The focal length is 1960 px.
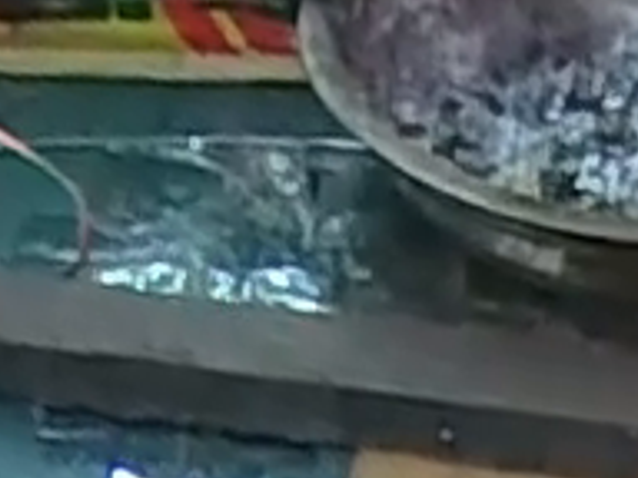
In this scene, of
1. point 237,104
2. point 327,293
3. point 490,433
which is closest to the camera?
point 490,433

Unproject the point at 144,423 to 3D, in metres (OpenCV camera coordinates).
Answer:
(-0.032, 0.034, 0.363)

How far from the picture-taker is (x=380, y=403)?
349 mm

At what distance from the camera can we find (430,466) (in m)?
0.352

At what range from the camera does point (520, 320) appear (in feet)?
1.255

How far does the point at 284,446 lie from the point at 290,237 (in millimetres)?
58

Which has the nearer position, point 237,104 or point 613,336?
point 613,336

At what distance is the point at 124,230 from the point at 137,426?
56mm

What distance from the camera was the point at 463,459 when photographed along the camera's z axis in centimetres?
35.2

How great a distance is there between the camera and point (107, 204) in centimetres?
41.1

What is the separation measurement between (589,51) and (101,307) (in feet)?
0.440

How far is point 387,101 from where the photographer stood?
16.02 inches

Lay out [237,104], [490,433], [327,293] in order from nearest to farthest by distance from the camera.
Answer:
1. [490,433]
2. [327,293]
3. [237,104]

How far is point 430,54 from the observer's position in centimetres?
42.4

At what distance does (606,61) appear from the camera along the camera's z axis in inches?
16.98

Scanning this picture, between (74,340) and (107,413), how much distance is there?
0.016 meters

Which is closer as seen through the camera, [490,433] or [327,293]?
[490,433]

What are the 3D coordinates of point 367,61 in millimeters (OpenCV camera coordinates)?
(10, -37, 405)

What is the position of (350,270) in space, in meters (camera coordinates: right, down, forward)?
(0.006, 0.006, 0.395)

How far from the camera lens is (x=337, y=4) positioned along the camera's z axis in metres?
0.399

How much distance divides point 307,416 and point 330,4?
90 mm
